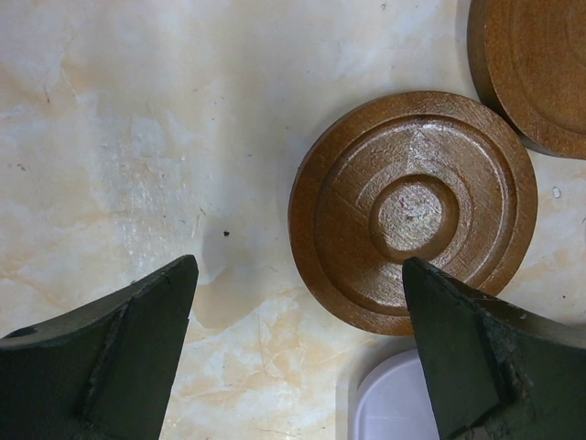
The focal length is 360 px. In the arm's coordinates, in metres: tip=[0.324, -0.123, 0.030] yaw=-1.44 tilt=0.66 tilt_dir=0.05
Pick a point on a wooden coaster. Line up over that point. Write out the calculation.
Wooden coaster: pixel (422, 174)
Spot straight below the gripper: (299, 261)
Offset right in the image ≈ 0.052 m
Offset up in the image ≈ 0.037 m
Image right, in the arm's axes = (cos(yaw), sin(yaw)) = (cos(-1.44), sin(-1.44)) = (0.130, -0.991)
Image up, in the arm's axes = (-sin(yaw), cos(yaw)) = (0.991, 0.130)
Move = offset right × image right + offset up × image up = 0.052 × (0.130, -0.991) + 0.037 × (0.991, 0.130) = (0.043, -0.047) m
Goal = tip + move = (0.324, -0.123) + (0.043, -0.047) = (0.367, -0.170) m
Length of the move = √(0.043² + (-0.047)²) = 0.064 m
Already lined up (within 0.02 m)? 0.064 ≥ 0.02, so no
